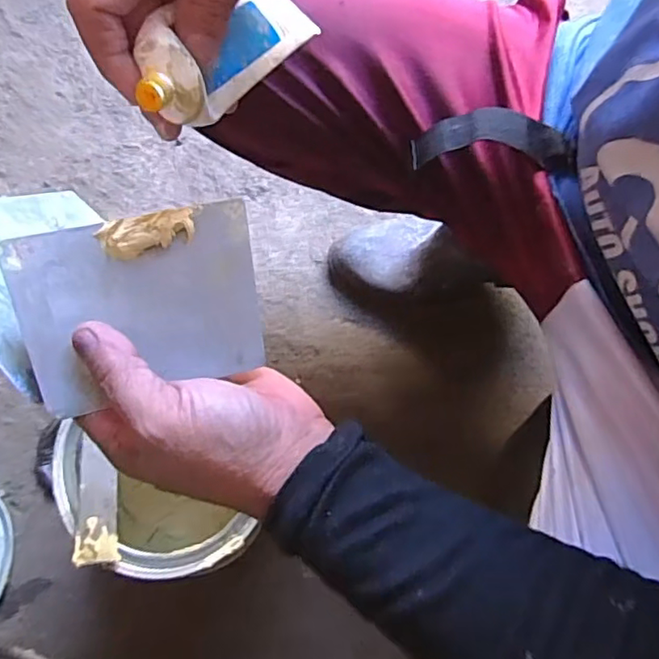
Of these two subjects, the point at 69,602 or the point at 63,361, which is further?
the point at 69,602

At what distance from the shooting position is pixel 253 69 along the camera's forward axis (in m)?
0.283

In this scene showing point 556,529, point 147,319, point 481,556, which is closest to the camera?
point 481,556

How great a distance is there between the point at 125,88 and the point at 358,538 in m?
0.211

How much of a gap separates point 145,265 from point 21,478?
0.392 m

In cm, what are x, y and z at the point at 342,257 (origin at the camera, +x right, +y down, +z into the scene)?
(1.2, -8.5, 66.5)

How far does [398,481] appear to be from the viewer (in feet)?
0.892

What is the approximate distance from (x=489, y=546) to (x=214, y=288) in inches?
6.48

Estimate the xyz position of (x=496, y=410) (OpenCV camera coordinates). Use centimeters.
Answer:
(17.1, 8.0, 65.3)

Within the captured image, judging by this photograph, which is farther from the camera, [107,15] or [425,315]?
[425,315]

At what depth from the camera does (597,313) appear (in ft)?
1.180

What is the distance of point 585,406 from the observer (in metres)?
0.357

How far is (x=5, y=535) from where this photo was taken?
1.790 ft

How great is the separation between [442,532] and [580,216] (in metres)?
0.218

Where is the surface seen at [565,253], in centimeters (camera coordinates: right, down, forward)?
(13.9, -4.8, 36.1)

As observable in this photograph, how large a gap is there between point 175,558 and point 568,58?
0.437 meters

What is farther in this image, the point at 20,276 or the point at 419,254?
the point at 419,254

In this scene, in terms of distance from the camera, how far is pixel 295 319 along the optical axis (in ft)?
2.169

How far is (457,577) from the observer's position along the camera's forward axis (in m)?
0.245

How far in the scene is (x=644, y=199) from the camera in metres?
0.236

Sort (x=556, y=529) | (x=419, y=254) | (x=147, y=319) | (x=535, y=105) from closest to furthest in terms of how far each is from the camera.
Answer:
(x=147, y=319)
(x=556, y=529)
(x=535, y=105)
(x=419, y=254)

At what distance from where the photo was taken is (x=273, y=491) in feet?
0.822

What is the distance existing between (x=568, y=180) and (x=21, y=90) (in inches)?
28.14
